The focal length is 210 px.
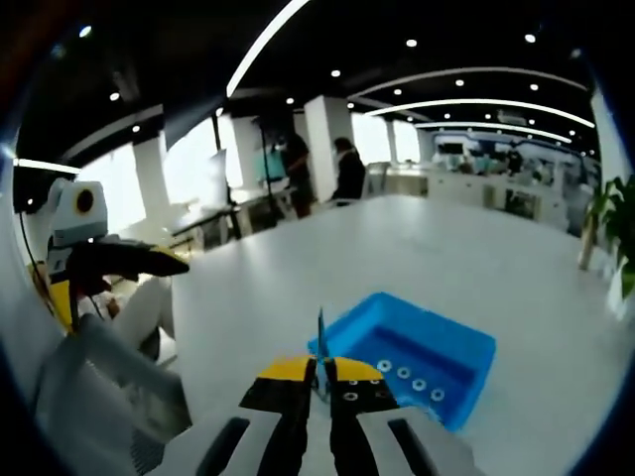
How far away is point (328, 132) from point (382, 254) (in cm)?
383.0

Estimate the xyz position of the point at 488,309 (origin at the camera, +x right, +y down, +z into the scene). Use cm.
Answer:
(27.2, 8.6, 25.0)

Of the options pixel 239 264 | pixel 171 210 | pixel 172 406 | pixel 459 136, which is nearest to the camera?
pixel 172 406

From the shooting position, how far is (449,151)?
4021mm

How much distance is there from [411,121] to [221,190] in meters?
6.118

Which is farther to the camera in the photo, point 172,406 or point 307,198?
point 307,198

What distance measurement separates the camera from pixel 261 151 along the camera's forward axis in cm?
182.7

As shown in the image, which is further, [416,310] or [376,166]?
[376,166]

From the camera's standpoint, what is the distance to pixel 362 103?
3761mm

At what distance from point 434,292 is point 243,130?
4430 mm

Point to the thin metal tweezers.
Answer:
(321, 350)

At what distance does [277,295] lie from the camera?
38.8 centimetres

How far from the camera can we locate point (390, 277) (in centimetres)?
39.1

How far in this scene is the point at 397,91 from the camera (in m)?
3.203

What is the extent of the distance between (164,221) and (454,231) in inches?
165.70

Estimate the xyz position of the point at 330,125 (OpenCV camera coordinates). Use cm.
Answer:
(21.8, -251.5, 348.3)

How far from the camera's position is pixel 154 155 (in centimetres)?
259.9

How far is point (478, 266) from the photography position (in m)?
0.364
